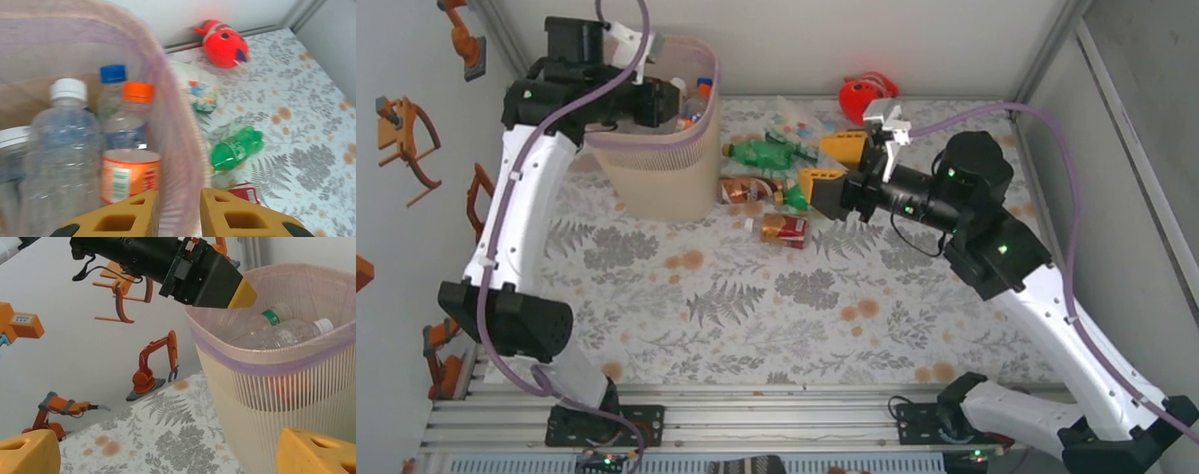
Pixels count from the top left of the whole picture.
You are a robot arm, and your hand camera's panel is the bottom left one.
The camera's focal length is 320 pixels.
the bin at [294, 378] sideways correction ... Right: 15 centimetres.
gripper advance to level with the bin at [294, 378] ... 24 centimetres.
